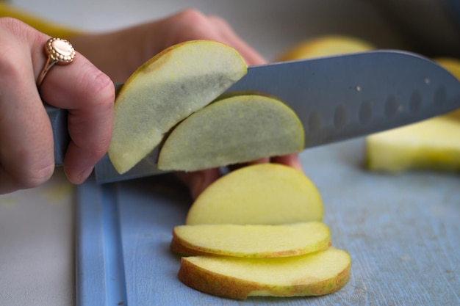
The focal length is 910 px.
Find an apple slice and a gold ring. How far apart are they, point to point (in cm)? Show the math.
Apple slice: at (267, 275), depth: about 36.8 cm
Gold ring: at (56, 56), depth: about 34.2 cm
Gap in the image plane: about 11.8 cm
Depth gap = 36.8 - 34.2 = 2.6 cm
Total distance = sqrt(gap in the image plane^2 + depth gap^2) = sqrt(11.8^2 + 2.6^2) = 12.1 cm
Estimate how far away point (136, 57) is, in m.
0.460
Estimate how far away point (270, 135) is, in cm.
42.1
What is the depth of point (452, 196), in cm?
47.4
